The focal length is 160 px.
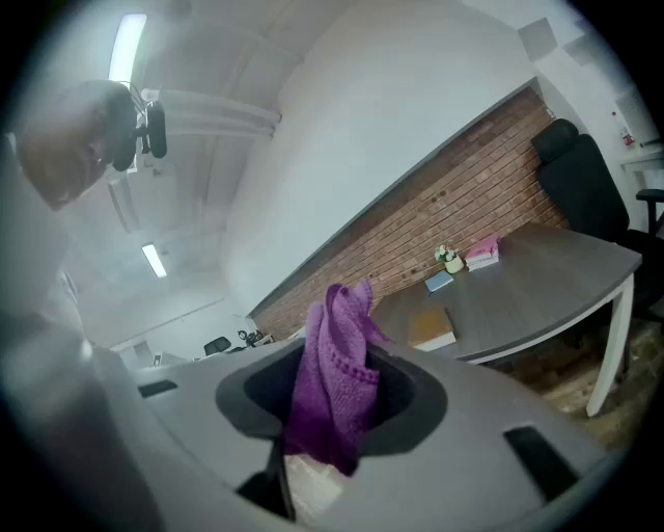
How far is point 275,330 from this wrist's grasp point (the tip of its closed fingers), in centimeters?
331.7

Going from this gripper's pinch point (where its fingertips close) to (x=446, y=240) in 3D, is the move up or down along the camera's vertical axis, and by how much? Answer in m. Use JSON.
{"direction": "up", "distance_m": 0.199}

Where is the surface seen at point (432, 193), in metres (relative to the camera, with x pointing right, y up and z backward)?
(0.669, 0.452, -0.872)

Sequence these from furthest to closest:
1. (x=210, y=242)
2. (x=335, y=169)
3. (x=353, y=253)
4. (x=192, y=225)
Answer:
(x=210, y=242) → (x=192, y=225) → (x=353, y=253) → (x=335, y=169)

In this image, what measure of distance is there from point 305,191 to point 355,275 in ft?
2.926

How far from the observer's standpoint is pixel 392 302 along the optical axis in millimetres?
1025

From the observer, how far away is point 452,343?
0.373 meters

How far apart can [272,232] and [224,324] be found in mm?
3004

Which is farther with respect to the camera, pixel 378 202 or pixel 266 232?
pixel 266 232

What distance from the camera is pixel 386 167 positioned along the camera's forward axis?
882 millimetres

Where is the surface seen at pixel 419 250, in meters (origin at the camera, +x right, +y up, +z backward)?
(0.638, 0.083, -1.025)

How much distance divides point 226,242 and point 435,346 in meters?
3.668

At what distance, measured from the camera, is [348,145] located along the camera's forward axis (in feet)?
3.213

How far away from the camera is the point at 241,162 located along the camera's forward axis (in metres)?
1.771

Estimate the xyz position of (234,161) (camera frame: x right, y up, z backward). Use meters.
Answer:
(-1.290, 1.365, -1.703)

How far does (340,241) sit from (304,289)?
33.68 inches

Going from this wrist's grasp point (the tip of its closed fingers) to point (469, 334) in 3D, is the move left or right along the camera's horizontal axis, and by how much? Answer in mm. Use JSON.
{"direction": "right", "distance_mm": 428}

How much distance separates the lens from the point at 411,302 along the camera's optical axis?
2.747 ft

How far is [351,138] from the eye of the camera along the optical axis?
0.946m

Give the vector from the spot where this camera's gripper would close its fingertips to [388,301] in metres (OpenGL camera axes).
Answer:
(0.436, -0.237, -0.987)

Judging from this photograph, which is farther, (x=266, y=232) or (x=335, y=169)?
(x=266, y=232)

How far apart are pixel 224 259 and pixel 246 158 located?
2489 mm

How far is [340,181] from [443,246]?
84.3cm

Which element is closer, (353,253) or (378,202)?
(378,202)

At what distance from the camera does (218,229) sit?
8.886ft

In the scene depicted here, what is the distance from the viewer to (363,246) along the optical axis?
129.4 centimetres

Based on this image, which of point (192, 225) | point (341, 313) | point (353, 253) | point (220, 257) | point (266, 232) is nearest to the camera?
point (341, 313)
